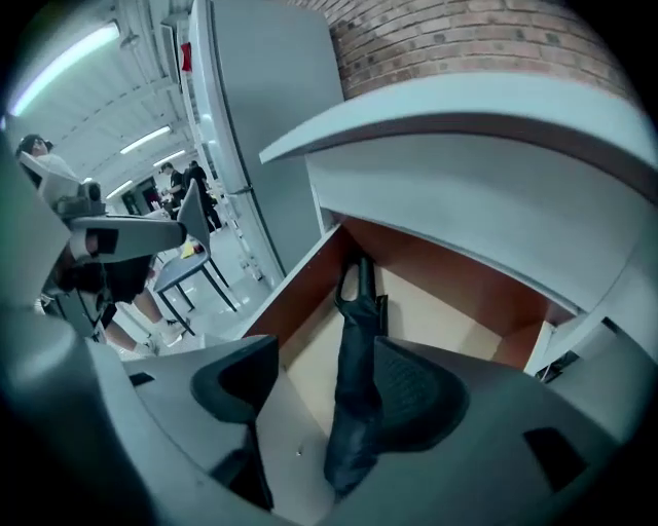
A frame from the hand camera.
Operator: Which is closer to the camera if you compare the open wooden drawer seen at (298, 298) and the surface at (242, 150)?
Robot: the open wooden drawer seen at (298, 298)
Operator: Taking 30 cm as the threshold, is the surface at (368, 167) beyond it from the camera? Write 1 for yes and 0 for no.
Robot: 0
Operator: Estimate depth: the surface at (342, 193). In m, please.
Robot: approx. 0.173 m
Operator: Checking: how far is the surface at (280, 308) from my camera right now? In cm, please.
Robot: approx. 24.9 cm
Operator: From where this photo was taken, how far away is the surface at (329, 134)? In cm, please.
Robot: approx. 8.0 cm
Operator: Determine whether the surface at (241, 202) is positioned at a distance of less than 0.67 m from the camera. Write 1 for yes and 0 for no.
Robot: 1
